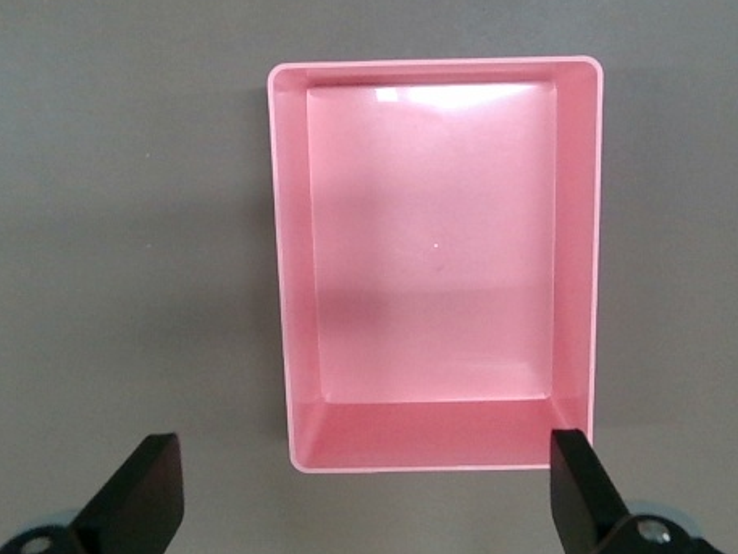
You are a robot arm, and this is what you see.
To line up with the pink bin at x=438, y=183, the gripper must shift right.
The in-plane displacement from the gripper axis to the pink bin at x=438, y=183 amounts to 0.04 metres right and 0.04 metres up.
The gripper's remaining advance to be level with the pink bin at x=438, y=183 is 0.40 metres.
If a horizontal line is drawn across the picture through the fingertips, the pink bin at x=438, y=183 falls above it.
